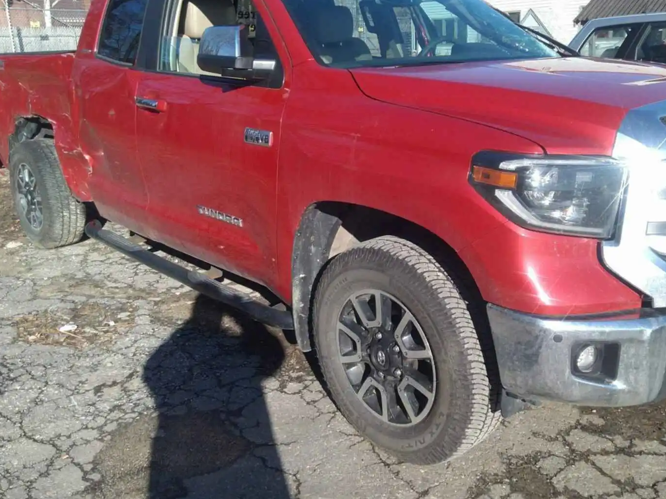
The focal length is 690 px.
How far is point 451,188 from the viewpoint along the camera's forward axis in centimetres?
232

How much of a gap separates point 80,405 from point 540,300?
2.34 m

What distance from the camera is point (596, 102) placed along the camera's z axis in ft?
7.34

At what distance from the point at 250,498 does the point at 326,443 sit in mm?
458

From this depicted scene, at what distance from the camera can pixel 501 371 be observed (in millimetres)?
2351

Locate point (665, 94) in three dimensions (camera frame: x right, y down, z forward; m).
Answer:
(1.16, -0.54, 2.33)

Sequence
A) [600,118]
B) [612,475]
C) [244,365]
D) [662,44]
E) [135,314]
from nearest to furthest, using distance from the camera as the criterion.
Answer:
[600,118]
[612,475]
[244,365]
[135,314]
[662,44]

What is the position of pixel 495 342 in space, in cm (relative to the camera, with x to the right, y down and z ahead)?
(55, 32, 232)

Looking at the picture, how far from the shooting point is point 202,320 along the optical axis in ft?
14.2

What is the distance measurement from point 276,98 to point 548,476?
194 centimetres

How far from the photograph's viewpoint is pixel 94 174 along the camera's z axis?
4592mm

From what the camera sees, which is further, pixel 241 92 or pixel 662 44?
pixel 662 44

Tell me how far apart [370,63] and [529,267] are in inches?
52.8

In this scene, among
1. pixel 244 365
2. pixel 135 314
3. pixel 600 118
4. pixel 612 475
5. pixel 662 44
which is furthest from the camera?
pixel 662 44

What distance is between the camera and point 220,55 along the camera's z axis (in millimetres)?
2999

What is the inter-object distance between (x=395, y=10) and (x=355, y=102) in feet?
3.61

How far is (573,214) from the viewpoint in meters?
2.16

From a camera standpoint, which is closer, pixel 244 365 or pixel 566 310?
pixel 566 310

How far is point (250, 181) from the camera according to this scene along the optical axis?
3189 mm

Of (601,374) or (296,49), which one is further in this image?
(296,49)

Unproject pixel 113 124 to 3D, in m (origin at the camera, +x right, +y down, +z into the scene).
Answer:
(-1.29, -0.74, 4.17)

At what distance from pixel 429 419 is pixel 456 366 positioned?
1.00ft

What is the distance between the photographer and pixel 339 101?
109 inches
